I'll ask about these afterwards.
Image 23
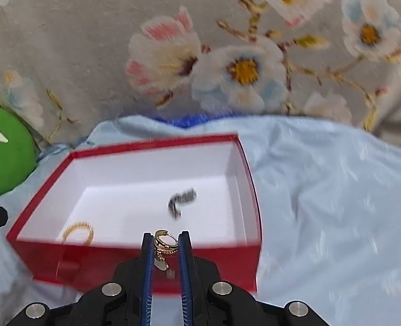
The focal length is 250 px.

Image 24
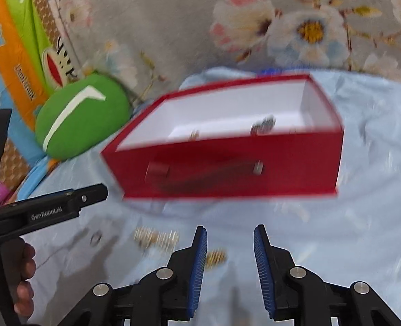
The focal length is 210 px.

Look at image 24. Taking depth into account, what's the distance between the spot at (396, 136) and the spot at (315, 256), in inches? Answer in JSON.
{"answer_in": 11.6}
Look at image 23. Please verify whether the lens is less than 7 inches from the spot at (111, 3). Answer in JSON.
{"answer": false}
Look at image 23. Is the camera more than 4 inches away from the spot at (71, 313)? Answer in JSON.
{"answer": false}
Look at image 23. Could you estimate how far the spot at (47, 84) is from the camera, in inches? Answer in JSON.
{"answer_in": 20.6}
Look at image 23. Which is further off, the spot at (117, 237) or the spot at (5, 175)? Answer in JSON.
{"answer": "spot at (5, 175)"}
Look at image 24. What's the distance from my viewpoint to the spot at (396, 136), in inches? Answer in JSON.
{"answer_in": 10.3}
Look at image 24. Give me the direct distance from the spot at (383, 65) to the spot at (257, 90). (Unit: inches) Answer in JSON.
{"answer_in": 15.0}
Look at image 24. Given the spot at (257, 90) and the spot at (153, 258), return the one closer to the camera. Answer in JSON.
{"answer": "spot at (153, 258)"}
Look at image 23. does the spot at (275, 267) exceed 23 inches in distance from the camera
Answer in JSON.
{"answer": false}
